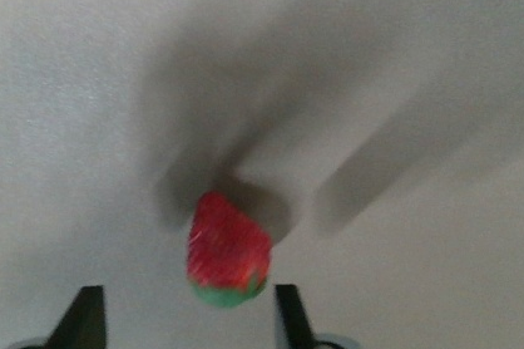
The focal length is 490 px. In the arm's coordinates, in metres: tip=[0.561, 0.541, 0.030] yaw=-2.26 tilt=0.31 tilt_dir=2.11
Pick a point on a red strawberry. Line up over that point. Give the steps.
Red strawberry: pixel (227, 246)
Going straight down, the gripper lands at: (190, 298)
Offset right in the image: about 0.013 m
Offset up in the image: about 0.019 m
Image right, in the arm's axes = (cos(yaw), sin(yaw)) = (cos(-2.26), sin(-2.26)) = (-0.636, -0.772)
Image up, in the arm's axes = (-sin(yaw), cos(yaw)) = (0.772, -0.636)
Move = offset right * image right + offset up * image up = 0.013 * (-0.636, -0.772) + 0.019 * (0.772, -0.636) = (0.006, -0.022) m
Target = tip + move = (0.561, 0.541) + (0.006, -0.022) = (0.567, 0.519) m
Length of the move = sqrt(0.006^2 + (-0.022)^2) = 0.023 m
Lined up before moving (within 0.02 m)? 0.023 >= 0.02, so no
